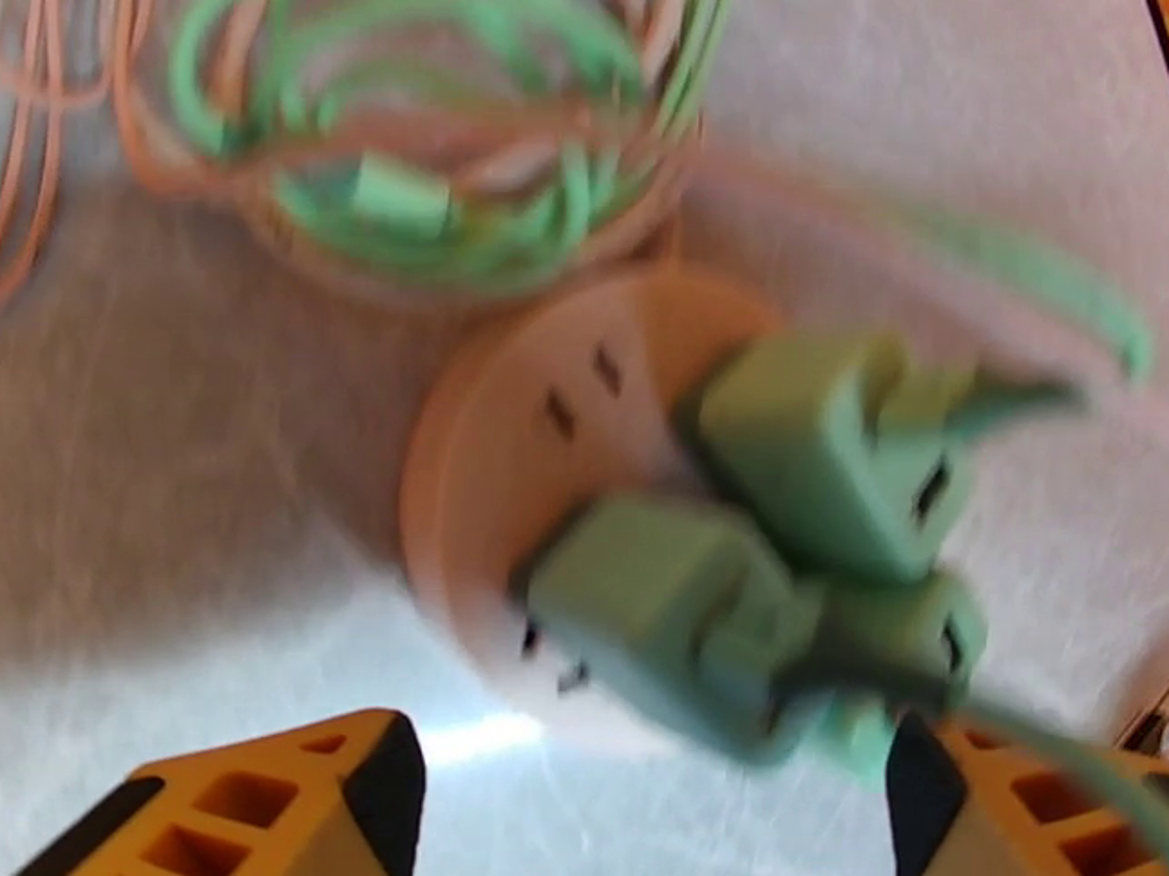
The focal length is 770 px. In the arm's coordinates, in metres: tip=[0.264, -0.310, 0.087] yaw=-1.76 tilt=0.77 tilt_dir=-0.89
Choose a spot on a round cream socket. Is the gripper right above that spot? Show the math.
Round cream socket: pixel (545, 415)
Going straight down, the gripper lands at: (661, 733)
Gap right in the picture ~ 0.000 m
Gap up in the picture ~ 0.042 m
Picture right, in the arm's axes = (cos(yaw), sin(yaw)) = (cos(-1.76), sin(-1.76)) = (-0.188, -0.982)
Picture up, in the arm's axes = (-sin(yaw), cos(yaw)) = (0.982, -0.188)
Move = gap right * picture right + gap up * picture up = 0.000 * (-0.188, -0.982) + 0.042 * (0.982, -0.188) = (0.041, -0.008) m
Target = tip + move = (0.264, -0.310) + (0.041, -0.008) = (0.305, -0.318) m
Length of the move = sqrt(0.041**2 + (-0.008)**2) = 0.042 m
Lined up (within 0.02 m)? 0.042 >= 0.02, so no
